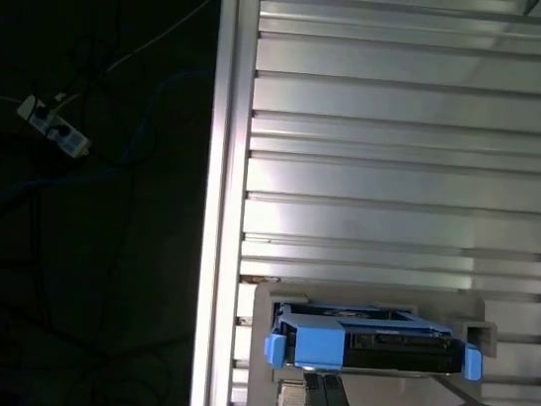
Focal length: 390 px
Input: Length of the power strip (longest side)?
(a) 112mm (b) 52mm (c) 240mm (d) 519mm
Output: c
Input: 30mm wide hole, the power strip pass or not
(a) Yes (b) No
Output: b
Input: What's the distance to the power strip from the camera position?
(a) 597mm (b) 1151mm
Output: b
